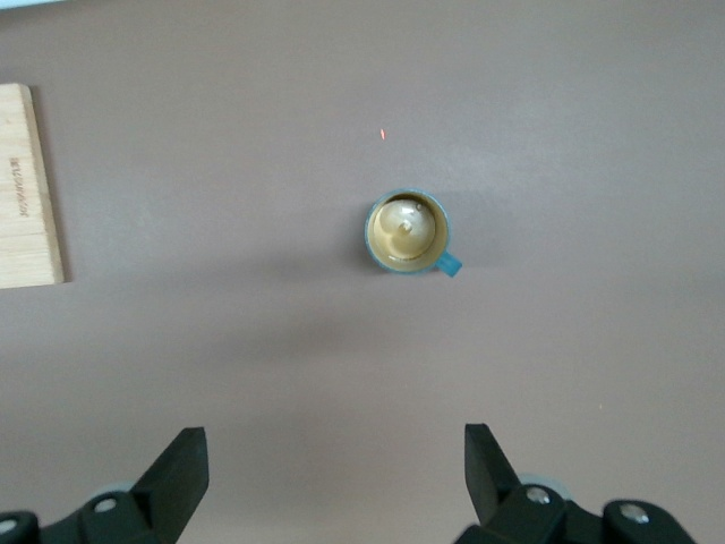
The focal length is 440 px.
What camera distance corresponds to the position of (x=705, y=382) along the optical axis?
0.511m

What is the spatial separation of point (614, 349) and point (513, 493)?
1.580 ft

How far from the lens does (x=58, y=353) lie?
0.565 metres

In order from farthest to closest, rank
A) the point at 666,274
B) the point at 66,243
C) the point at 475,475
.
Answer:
the point at 66,243 > the point at 666,274 > the point at 475,475

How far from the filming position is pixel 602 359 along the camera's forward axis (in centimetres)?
51.6

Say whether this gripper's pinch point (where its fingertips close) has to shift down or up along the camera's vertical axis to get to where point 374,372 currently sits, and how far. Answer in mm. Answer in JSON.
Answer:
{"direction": "down", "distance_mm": 61}

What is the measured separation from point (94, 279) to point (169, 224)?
0.123m

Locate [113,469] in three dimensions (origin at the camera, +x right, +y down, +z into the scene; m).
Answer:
(-0.338, 0.264, 0.584)

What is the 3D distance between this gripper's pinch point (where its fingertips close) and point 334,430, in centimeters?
41.4

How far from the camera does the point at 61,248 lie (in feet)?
1.784

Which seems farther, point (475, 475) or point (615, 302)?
point (615, 302)

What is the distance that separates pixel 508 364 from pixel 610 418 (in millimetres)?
141

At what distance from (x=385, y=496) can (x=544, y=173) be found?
0.442 m

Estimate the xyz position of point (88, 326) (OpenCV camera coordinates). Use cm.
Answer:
(-35.4, 6.8, 55.6)

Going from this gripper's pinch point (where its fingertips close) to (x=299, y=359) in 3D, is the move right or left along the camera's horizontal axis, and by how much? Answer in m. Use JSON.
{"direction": "left", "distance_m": 0.070}

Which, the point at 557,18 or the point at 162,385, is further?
the point at 162,385

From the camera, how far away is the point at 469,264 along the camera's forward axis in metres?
0.512

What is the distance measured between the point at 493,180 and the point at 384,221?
0.131m

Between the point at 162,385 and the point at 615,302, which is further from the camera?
the point at 162,385

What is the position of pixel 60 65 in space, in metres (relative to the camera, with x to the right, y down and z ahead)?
(-0.359, -0.246, 0.512)

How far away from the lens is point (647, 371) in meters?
0.514

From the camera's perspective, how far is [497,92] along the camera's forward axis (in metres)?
0.482

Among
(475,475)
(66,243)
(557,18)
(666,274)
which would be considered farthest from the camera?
(66,243)

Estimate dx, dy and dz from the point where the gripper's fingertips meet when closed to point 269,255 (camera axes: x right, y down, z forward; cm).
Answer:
(-10.5, -8.2, 36.3)

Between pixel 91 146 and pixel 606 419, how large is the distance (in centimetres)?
70.4

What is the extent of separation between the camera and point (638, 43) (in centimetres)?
46.5

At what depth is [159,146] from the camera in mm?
517
